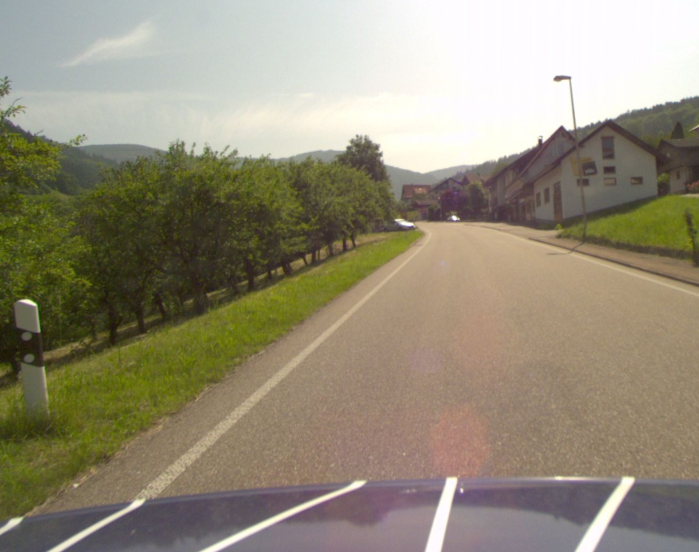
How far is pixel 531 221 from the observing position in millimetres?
56245

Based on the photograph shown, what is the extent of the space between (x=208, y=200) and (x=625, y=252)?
14.0 m

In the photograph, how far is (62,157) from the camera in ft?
26.3

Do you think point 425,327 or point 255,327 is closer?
point 425,327

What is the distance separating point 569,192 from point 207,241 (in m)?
35.3

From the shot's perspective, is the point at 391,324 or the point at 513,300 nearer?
the point at 391,324

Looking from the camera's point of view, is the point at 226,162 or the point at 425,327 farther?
the point at 226,162

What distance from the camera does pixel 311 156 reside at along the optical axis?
27239mm

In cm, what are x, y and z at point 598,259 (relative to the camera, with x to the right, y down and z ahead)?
(826, -49, 1592)

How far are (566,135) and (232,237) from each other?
5941cm

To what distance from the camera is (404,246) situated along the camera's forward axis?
27.2 metres

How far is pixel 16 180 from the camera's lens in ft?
26.4

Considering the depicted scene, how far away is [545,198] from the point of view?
5014cm

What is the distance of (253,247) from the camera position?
60.1 ft

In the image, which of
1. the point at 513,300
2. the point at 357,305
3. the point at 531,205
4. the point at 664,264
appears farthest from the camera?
the point at 531,205

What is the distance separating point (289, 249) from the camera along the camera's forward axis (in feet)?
73.1

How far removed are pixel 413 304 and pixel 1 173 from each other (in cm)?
633

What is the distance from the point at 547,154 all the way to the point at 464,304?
2482 inches

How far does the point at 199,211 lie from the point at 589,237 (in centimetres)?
1684

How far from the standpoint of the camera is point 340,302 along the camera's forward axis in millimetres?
10965

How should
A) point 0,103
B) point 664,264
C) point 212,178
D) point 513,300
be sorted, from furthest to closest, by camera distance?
point 212,178 → point 664,264 → point 513,300 → point 0,103

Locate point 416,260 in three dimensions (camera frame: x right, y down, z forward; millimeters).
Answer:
(2745, -600, 19846)

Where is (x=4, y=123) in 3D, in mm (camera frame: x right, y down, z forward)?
(-4312, -2027, 7622)
